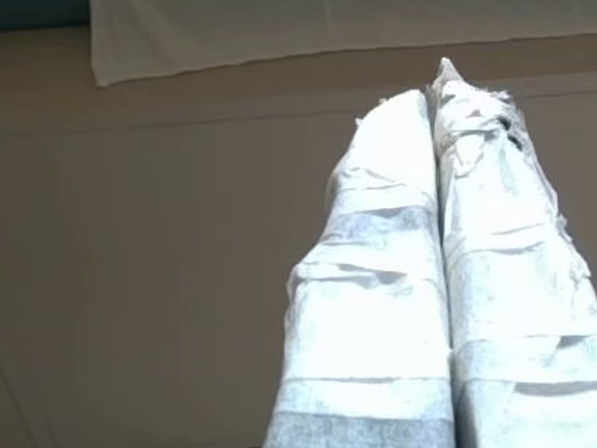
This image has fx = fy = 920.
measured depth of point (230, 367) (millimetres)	665
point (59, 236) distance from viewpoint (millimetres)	567
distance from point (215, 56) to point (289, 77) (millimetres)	45
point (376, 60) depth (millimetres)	522
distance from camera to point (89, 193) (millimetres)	544
